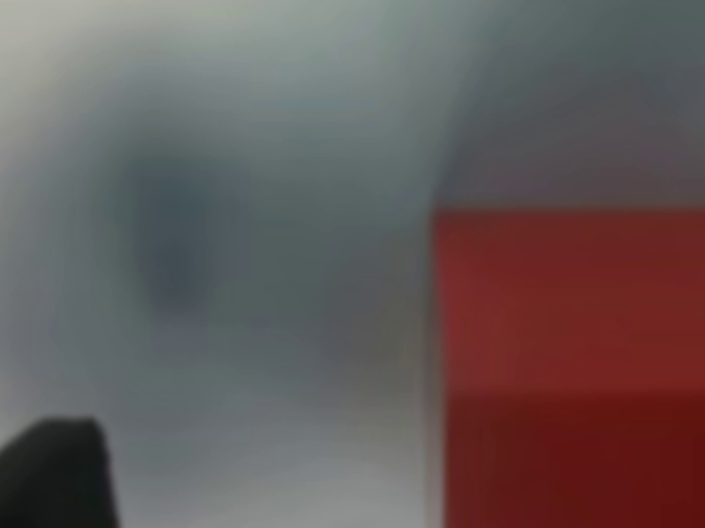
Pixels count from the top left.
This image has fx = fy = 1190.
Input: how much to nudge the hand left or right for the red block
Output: right by 1.0 centimeters
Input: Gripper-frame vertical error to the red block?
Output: up by 1.5 centimeters
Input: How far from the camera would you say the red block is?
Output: 10.2 centimeters
